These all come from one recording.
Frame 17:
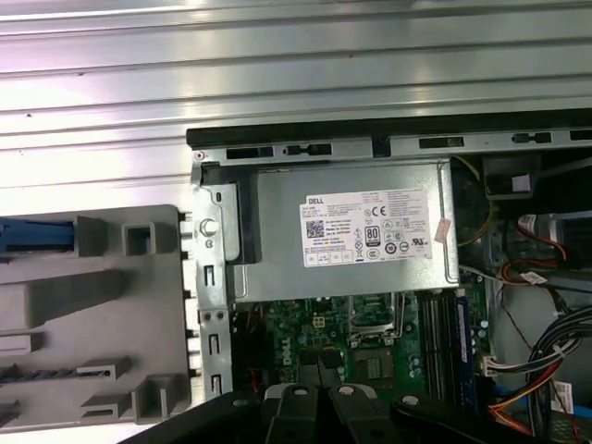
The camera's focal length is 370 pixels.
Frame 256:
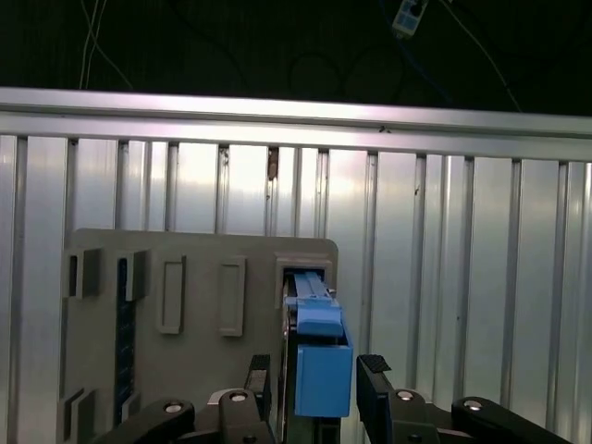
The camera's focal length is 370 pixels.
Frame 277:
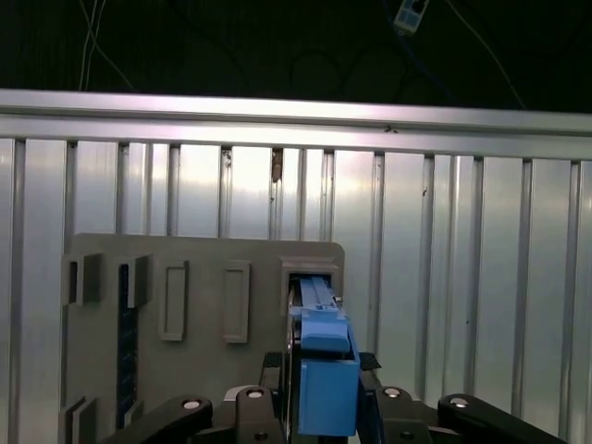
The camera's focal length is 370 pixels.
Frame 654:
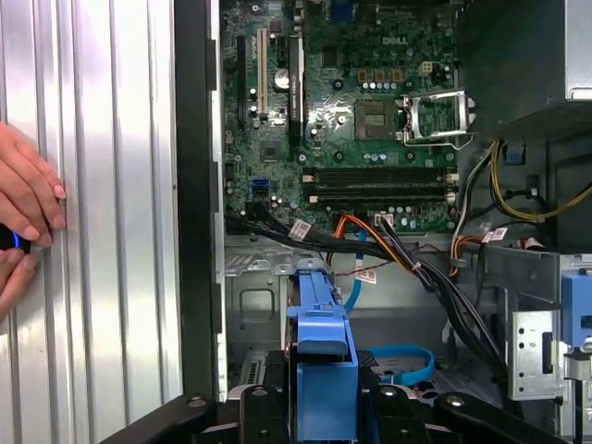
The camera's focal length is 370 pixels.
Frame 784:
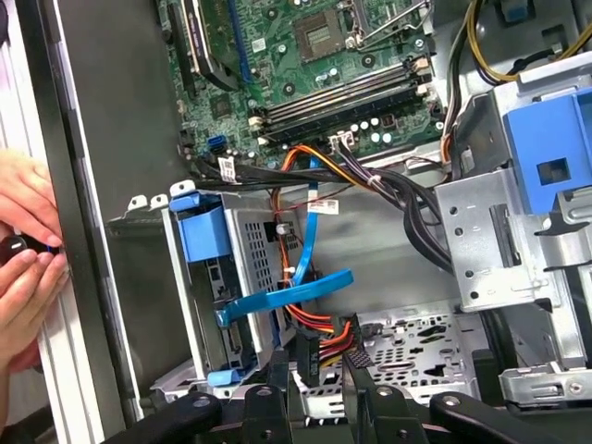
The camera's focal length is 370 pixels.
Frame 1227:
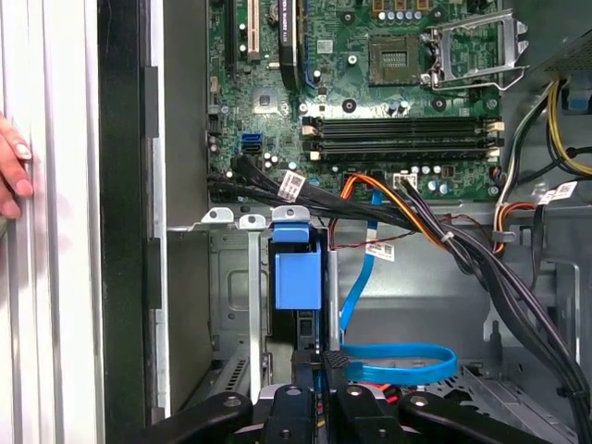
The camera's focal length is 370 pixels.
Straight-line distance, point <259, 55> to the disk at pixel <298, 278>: 21.7 centimetres.
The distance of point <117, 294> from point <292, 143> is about 19.7 centimetres.
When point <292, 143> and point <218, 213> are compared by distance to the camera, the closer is point <218, 213>.
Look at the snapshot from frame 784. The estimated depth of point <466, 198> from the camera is 16.8 centimetres.
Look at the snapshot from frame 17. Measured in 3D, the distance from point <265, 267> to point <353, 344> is 18.1 centimetres.
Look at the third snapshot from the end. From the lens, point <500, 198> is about 36.1 centimetres away.
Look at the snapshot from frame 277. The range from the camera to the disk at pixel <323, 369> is 12.5 centimetres.
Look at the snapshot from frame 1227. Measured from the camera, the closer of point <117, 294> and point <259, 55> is point <117, 294>.
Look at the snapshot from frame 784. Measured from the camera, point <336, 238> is 35.4 centimetres away.
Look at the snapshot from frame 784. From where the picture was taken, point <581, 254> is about 15.2 centimetres away.
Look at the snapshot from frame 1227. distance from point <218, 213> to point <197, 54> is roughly 17.8 centimetres
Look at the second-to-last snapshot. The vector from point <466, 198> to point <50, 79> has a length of 25.2 centimetres.
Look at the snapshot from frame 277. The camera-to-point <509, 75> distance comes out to 113.5 centimetres.
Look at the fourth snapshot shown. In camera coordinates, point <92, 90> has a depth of 39.4 centimetres.
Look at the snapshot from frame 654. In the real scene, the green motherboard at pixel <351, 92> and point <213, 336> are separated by 28.4 centimetres, point to point.
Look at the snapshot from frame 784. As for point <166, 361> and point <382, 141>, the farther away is point <382, 141>.
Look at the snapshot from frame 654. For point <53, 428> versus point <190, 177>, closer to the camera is point <190, 177>.
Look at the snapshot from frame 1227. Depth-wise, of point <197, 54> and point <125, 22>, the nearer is point <125, 22>.
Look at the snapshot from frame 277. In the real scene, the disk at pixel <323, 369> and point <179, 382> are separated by 19.4 centimetres, point to point.
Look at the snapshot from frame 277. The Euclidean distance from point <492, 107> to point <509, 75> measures 11.4 centimetres.
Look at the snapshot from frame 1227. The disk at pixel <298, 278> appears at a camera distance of 17.1 centimetres.
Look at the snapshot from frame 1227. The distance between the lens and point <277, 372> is 17.7 centimetres.
